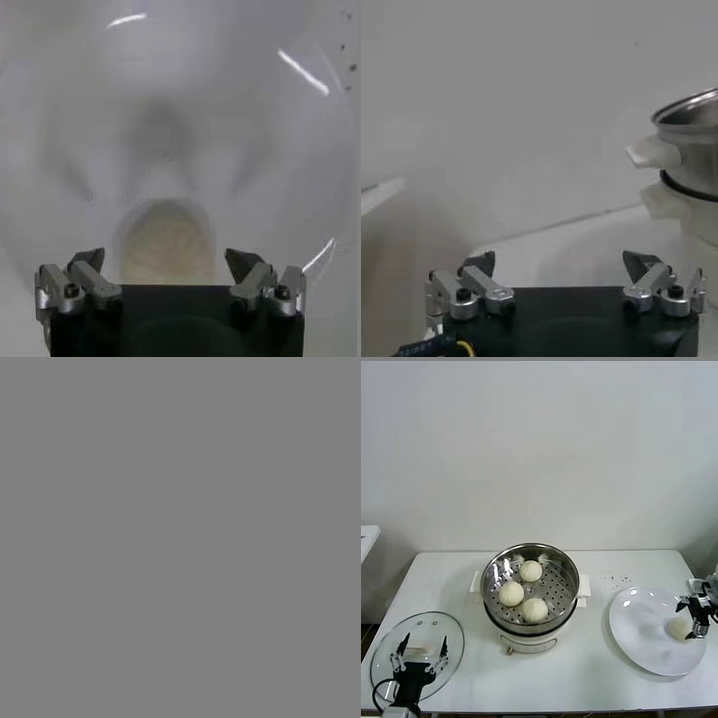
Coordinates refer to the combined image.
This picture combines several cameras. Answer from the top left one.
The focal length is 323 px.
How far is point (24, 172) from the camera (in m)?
0.273
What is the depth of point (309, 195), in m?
0.298
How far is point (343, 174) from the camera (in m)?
0.302
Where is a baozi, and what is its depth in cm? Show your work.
Pixel: (164, 243)
Edges: (122, 243), (209, 243)
Apparent size = 209 − 122 = 87 px
Real size ≈ 7.9 cm
Depth = focal length × real size / apparent size = 323 × 7.9 / 87 = 29.3 cm
